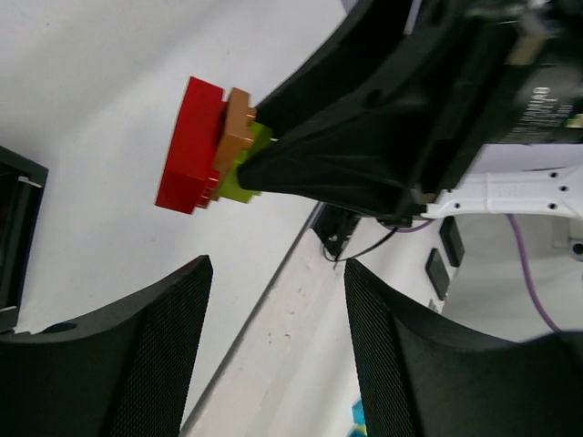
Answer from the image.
left or right of the gripper, the red lego located at (189, 181)?
Left.
Work out how far left or right the yellow-green lego located at (231, 191) is from the claw. A rough figure will do.
Left 25 millimeters.
How far must the jaws travel forward to reach the level of the red lego located at (189, 181)? A rough figure will do.
~29 millimeters.
